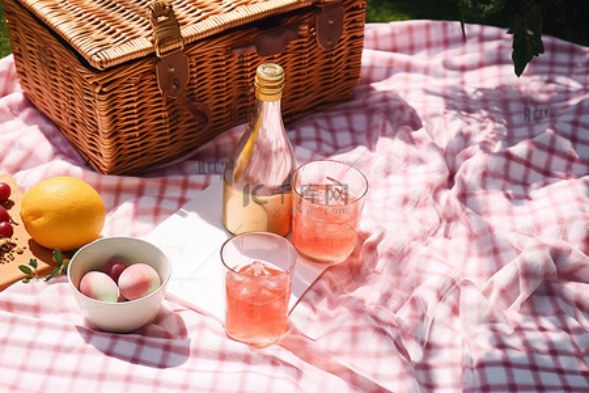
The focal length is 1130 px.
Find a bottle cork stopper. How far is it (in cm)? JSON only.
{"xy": [268, 81], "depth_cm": 120.7}
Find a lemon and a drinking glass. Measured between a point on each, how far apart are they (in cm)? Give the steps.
Lemon: at (63, 212), depth ≈ 128.2 cm
Drinking glass: at (258, 286), depth ≈ 118.3 cm
Difference across the image ≈ 23.7 cm
Depth difference = 128.2 − 118.3 = 9.9 cm
Distance = √(difference across the image² + depth difference²) = √(23.7² + 9.9²) = 25.7 cm
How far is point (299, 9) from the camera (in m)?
1.512
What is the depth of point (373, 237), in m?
1.363
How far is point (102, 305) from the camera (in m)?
1.188
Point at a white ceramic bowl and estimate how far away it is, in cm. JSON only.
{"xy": [124, 308], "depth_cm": 119.2}
